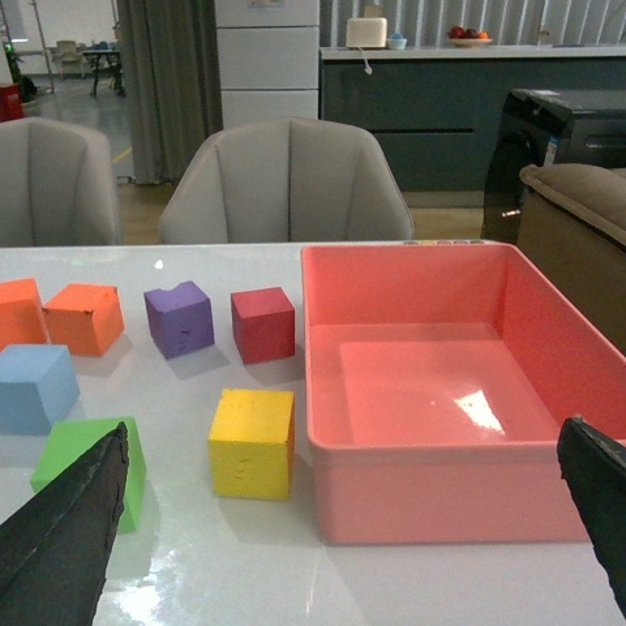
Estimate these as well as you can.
Q1. The pink bin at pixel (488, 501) is the target. How far do I shift sideways and vertically to align? Measure in mm.
A1. 131 mm to the right and 208 mm down.

Q2. Would the gripper still be short of the pink bin after advancing 260 mm in the direction it points?
A2. No.

